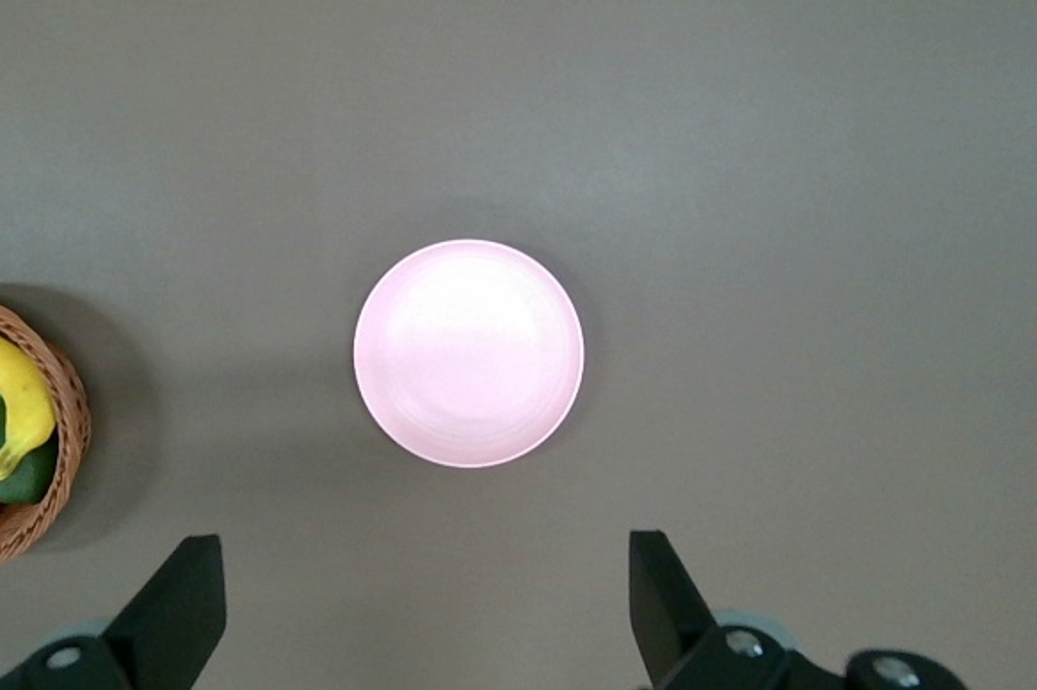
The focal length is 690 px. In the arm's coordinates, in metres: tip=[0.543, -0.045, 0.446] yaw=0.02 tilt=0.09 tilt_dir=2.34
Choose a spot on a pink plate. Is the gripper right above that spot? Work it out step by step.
Pink plate: pixel (470, 335)
Spot straight below the gripper: (485, 335)
Gap right in the picture ~ -0.013 m
Gap up in the picture ~ 0.000 m
Picture right, in the arm's axes = (cos(yaw), sin(yaw)) = (cos(0.02), sin(0.02)) = (1.000, 0.020)
Picture up, in the arm's axes = (-sin(yaw), cos(yaw)) = (-0.020, 1.000)
Move = gap right * picture right + gap up * picture up = -0.013 * (1.000, 0.020) + 0.000 * (-0.020, 1.000) = (-0.013, 0.000) m
New position = tip + move = (0.543, -0.045) + (-0.013, 0.000) = (0.530, -0.045) m
Length of the move = sqrt((-0.013)**2 + 0.000**2) = 0.013 m
Lined up (within 0.02 m)? 0.013 < 0.02, so yes
